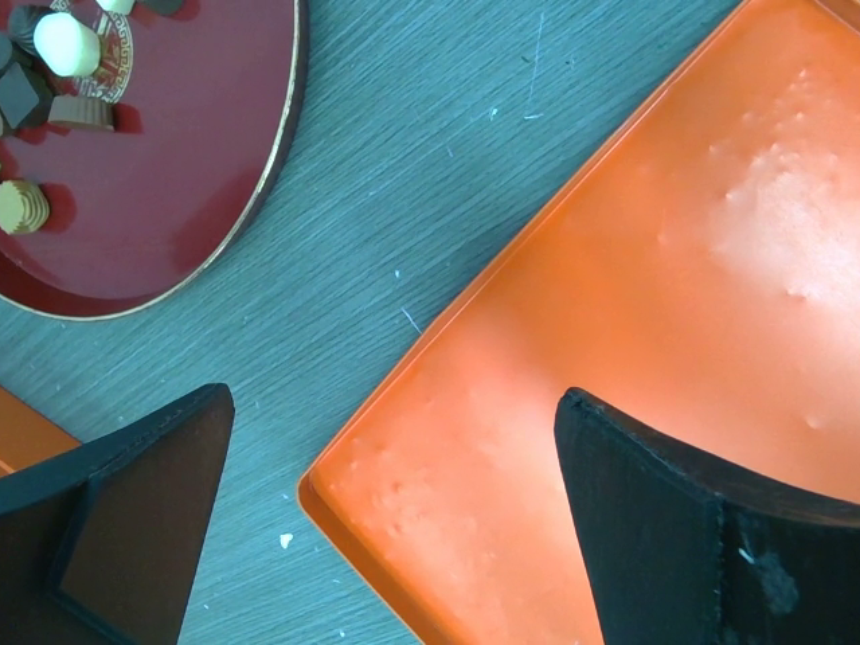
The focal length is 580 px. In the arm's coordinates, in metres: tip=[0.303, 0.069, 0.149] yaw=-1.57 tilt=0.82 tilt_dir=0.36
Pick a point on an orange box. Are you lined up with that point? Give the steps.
Orange box: pixel (733, 285)
Spot straight below the gripper: (496, 334)
Gap right in the picture ≈ 0.099 m
Gap up in the picture ≈ 0.025 m
Picture right, in the arm's axes = (cos(yaw), sin(yaw)) = (cos(-1.57), sin(-1.57)) = (0.001, -1.000)
Picture up, in the arm's axes = (-sin(yaw), cos(yaw)) = (1.000, 0.001)
Move = gap right · picture right + gap up · picture up = 0.099 · (0.001, -1.000) + 0.025 · (1.000, 0.001) = (0.025, -0.099) m
New position = tip + move = (0.303, 0.069) + (0.025, -0.099) = (0.328, -0.030) m
Distance to move = √(0.025² + (-0.099)²) = 0.102 m
Lined up (within 0.02 m)? 0.102 ≥ 0.02, so no
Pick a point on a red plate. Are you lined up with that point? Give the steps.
Red plate: pixel (156, 188)
Spot straight below the gripper: (496, 334)
Gap right in the picture ≈ -0.191 m
Gap up in the picture ≈ 0.075 m
Picture right, in the arm's axes = (cos(yaw), sin(yaw)) = (cos(-1.57), sin(-1.57)) = (0.001, -1.000)
Picture up, in the arm's axes = (-sin(yaw), cos(yaw)) = (1.000, 0.001)
Move = gap right · picture right + gap up · picture up = -0.191 · (0.001, -1.000) + 0.075 · (1.000, 0.001) = (0.075, 0.191) m
New position = tip + move = (0.303, 0.069) + (0.075, 0.191) = (0.378, 0.260) m
Distance to move = √(0.075² + 0.191²) = 0.205 m
Lined up (within 0.02 m)? 0.205 ≥ 0.02, so no
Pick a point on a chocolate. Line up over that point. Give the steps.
Chocolate: pixel (20, 90)
Spot straight below the gripper: (496, 334)
Gap right in the picture ≈ -0.264 m
Gap up in the picture ≈ 0.131 m
Picture right, in the arm's axes = (cos(yaw), sin(yaw)) = (cos(-1.57), sin(-1.57)) = (0.001, -1.000)
Picture up, in the arm's axes = (-sin(yaw), cos(yaw)) = (1.000, 0.001)
Move = gap right · picture right + gap up · picture up = -0.264 · (0.001, -1.000) + 0.131 · (1.000, 0.001) = (0.131, 0.264) m
New position = tip + move = (0.303, 0.069) + (0.131, 0.264) = (0.434, 0.333) m
Distance to move = √(0.131² + 0.264²) = 0.295 m
Already lined up (within 0.02 m)? 0.295 ≥ 0.02, so no
